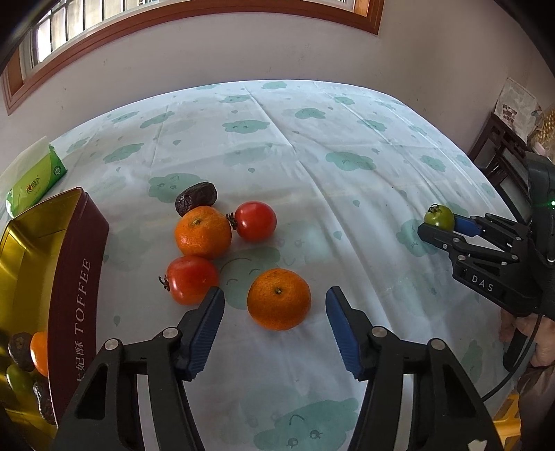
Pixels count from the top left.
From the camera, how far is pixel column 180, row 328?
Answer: Estimated at 0.076 metres.
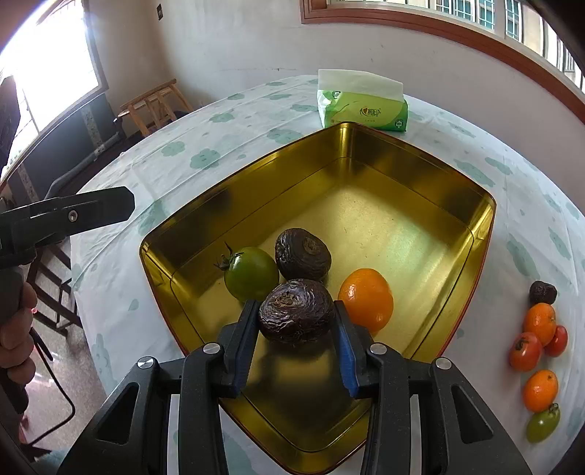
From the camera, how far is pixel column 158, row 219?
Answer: Estimated at 0.217 metres.
